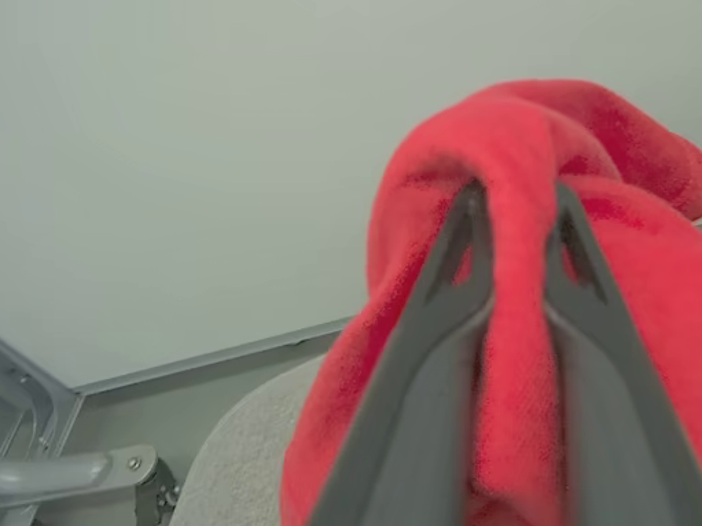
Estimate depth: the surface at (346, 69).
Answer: 57.6 centimeters
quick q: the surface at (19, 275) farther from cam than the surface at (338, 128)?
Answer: yes
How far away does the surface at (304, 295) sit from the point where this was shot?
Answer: 81.6 centimeters
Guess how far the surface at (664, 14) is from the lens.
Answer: 50.1 centimeters
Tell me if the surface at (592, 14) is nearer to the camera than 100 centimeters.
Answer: yes
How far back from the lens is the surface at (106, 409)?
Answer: 96.3 centimeters
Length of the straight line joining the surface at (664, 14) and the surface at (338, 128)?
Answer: 30.8 centimeters
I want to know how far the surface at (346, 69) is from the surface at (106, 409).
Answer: 60.1 centimeters
